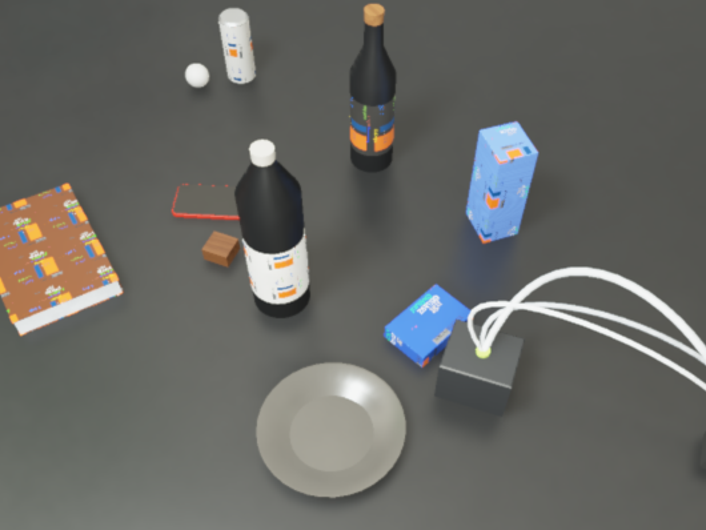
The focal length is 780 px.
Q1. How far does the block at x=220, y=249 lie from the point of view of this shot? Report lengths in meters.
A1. 1.26

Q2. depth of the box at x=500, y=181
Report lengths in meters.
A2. 1.19

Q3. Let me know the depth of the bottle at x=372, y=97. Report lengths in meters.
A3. 1.27

